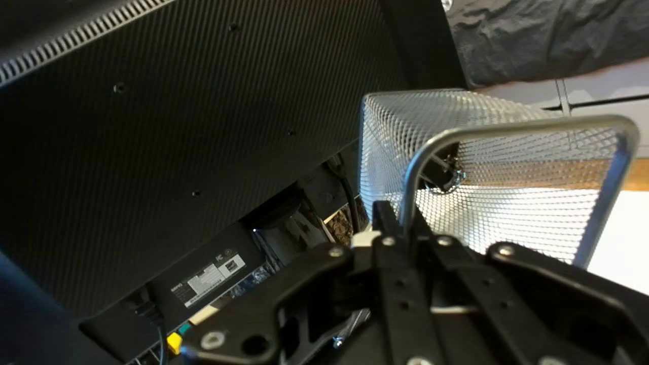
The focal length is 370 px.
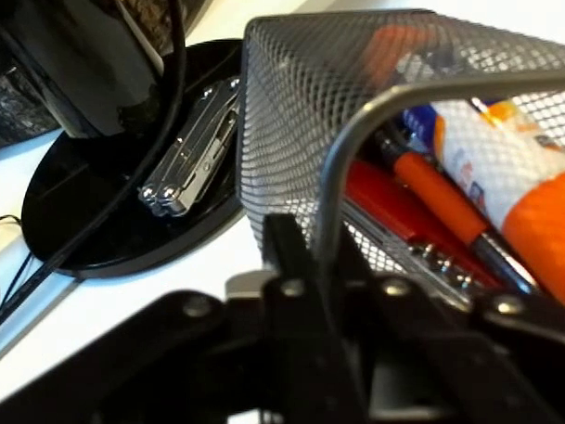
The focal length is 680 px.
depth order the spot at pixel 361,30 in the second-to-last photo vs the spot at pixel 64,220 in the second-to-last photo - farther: spot at pixel 361,30 in the second-to-last photo
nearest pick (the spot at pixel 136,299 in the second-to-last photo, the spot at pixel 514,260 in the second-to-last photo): spot at pixel 514,260 in the second-to-last photo
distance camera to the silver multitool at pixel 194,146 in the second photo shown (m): 0.378
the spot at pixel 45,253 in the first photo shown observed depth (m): 0.284
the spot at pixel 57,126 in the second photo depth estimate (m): 0.508
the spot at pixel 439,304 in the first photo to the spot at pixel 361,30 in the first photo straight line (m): 0.291
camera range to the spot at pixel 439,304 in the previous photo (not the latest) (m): 0.122
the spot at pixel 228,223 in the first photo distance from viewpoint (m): 0.338
